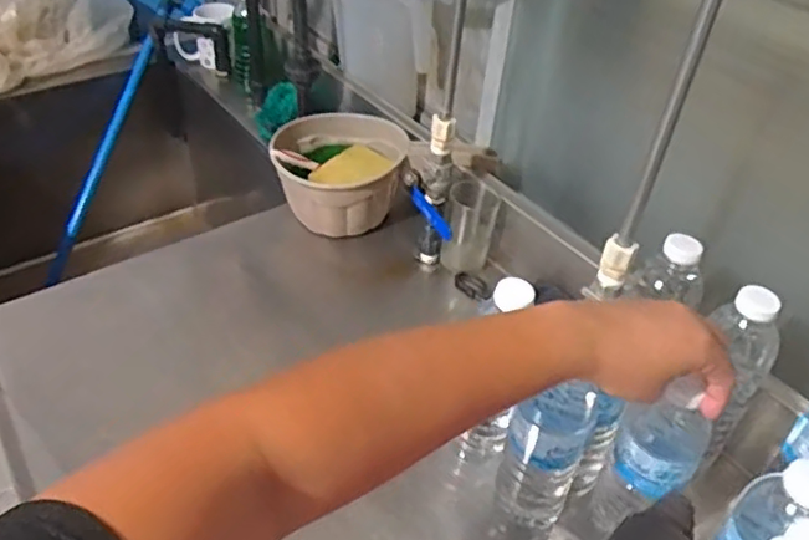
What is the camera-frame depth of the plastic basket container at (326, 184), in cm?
93.4
